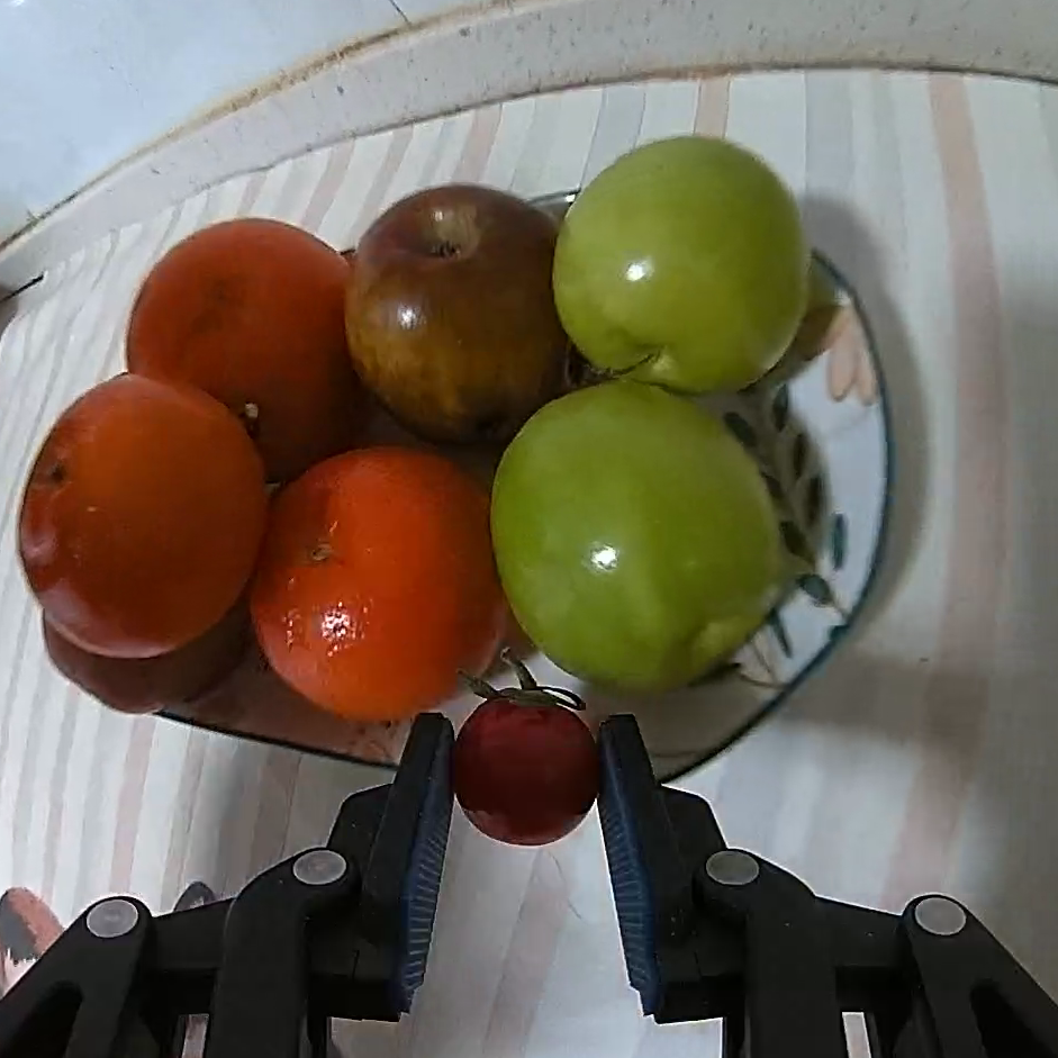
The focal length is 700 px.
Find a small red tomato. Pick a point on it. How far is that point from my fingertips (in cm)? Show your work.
Where the fingertips would meet: pixel (529, 749), depth: about 12.9 cm
Small red tomato: pixel (524, 756), depth: about 10.6 cm
Ahead = object depth - fingertip depth = 10.6 - 12.9 = -2.3 cm
Right of the fingertips: about -0.1 cm
Down from the fingertips: about -0.5 cm
Total distance = sqrt(ahead^2 + right^2 + down^2) = sqrt((-2.3)^2 + (-0.1)^2 + (-0.5)^2) = 2.4 cm
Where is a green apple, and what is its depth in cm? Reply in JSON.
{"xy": [680, 263], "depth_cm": 11.6}
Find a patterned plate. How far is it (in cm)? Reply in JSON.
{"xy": [811, 421], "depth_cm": 14.2}
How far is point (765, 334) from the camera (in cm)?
12.1
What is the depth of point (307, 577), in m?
0.14
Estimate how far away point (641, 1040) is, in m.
0.14
